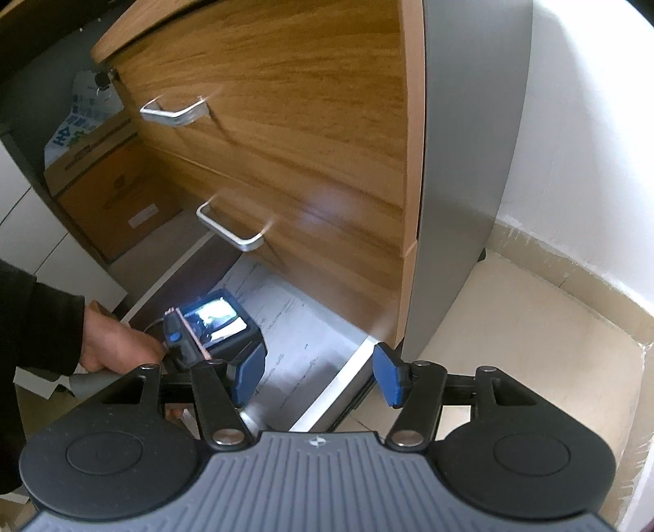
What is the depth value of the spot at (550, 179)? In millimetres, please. 430
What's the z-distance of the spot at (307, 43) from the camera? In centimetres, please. 9.3
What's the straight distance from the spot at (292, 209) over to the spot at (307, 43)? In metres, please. 0.125
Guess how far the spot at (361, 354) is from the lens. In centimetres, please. 33.1
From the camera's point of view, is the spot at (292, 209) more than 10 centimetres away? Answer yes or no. yes
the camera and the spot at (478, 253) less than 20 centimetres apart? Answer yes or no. no
